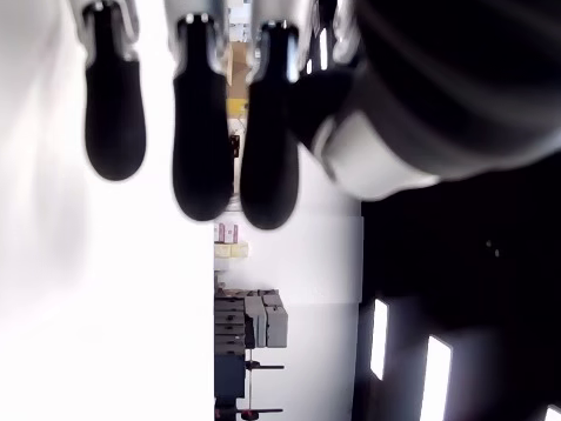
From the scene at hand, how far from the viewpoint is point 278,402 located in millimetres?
3809

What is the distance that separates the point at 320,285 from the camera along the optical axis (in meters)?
3.79

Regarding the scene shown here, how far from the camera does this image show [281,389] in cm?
380.3

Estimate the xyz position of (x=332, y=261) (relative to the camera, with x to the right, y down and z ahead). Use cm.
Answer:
(40.0, 39.5, 377.3)

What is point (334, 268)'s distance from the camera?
3.78 meters

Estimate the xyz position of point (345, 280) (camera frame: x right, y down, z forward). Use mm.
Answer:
(506, 546, 3789)

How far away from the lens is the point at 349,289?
3.79 metres

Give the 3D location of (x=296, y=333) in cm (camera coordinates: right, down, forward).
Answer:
(13.6, 96.9, 379.4)

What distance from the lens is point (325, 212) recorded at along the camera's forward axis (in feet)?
12.29

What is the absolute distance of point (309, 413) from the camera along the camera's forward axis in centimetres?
384.4

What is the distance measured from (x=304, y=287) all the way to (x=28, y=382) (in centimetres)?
373.8

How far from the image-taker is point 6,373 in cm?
8.2

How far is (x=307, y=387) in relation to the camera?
150.53 inches
